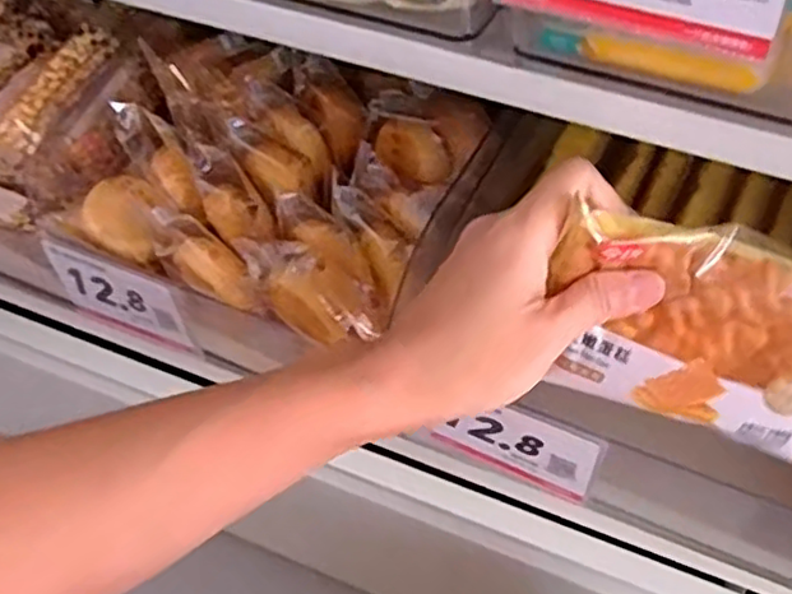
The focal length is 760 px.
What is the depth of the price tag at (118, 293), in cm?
46.9
